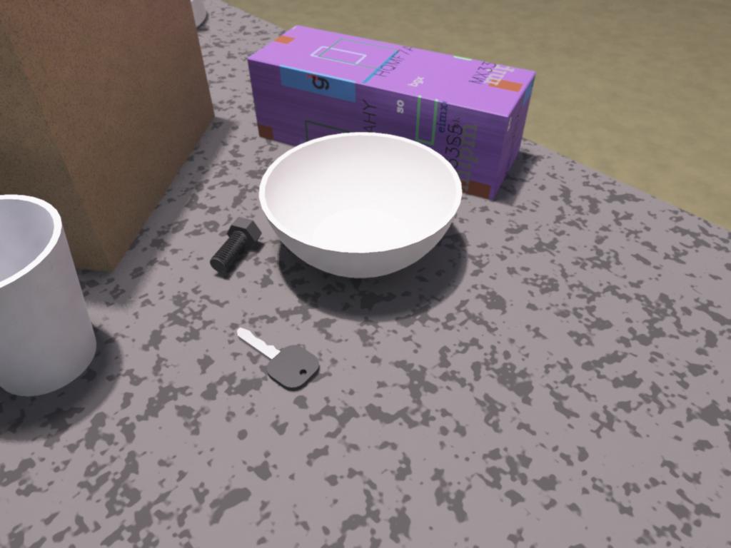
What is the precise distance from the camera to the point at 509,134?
15.43 inches

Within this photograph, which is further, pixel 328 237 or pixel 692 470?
pixel 328 237

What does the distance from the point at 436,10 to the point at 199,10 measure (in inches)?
83.75

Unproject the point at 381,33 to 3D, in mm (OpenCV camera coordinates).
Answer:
(66, -987, 2333)

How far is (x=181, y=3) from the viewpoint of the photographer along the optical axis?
422 millimetres

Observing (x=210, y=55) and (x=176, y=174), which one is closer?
(x=176, y=174)

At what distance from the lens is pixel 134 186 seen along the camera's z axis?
1.246 ft

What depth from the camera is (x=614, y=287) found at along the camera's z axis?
0.351 metres

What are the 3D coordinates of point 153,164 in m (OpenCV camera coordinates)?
(-0.150, -0.078, 0.402)

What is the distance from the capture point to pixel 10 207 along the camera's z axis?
0.932 ft

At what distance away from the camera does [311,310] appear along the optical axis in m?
0.339

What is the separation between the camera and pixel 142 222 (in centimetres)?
39.5

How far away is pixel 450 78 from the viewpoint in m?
0.405

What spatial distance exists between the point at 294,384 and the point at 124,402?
88mm

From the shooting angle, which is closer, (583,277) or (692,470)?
(692,470)

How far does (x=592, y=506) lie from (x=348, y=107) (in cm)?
30.3

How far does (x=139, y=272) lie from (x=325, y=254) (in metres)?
0.134
